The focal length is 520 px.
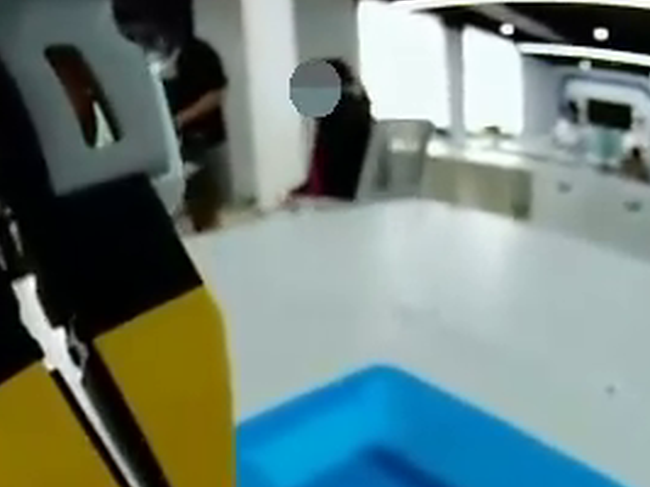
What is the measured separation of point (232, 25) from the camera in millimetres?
3658

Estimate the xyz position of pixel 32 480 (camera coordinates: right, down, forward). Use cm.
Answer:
(-4.6, 3.6, 6.6)

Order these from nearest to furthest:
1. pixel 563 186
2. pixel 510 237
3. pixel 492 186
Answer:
pixel 510 237, pixel 563 186, pixel 492 186

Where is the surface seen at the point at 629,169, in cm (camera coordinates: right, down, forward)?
(218.9, -68.8, 328.0)

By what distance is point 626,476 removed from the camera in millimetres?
284

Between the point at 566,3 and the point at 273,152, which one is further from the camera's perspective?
the point at 566,3

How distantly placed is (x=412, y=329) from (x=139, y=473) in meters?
0.44

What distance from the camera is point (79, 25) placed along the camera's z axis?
8.9cm

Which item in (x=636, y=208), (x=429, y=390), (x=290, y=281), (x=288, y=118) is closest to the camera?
(x=429, y=390)

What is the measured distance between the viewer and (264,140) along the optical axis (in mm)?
3580

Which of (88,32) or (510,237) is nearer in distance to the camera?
(88,32)

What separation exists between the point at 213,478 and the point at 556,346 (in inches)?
18.51

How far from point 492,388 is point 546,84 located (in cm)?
512.8

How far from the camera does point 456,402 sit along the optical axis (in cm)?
27.2

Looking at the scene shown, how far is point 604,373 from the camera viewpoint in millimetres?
425

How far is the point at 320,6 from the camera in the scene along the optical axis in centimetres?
337.0

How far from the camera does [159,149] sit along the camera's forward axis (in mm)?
92

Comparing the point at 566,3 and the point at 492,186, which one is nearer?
the point at 492,186

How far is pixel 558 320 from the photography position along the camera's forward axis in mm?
546

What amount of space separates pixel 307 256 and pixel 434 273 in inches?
7.21

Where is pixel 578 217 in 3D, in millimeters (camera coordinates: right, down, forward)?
(1154, -185, 2183)

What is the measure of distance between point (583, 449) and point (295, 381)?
0.753 ft

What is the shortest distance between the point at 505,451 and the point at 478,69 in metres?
4.91
